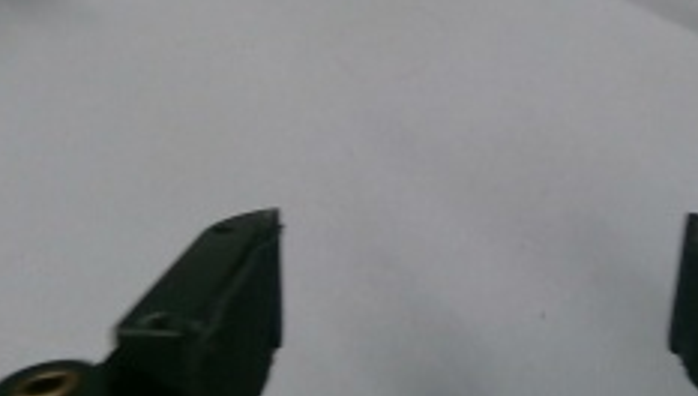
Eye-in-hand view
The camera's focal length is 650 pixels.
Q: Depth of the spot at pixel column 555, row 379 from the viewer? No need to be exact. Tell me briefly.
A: 15 cm, roughly.
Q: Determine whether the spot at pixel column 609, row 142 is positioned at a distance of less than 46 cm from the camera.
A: yes
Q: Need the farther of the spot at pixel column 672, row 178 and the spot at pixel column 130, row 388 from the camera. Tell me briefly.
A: It's the spot at pixel column 672, row 178.
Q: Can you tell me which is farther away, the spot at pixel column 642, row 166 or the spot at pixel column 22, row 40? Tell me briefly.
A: The farther one is the spot at pixel column 22, row 40.
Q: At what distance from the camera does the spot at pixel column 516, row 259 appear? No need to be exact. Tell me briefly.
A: 17 cm or so.
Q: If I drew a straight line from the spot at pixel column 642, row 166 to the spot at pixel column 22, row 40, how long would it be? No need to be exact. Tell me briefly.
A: Roughly 25 cm.
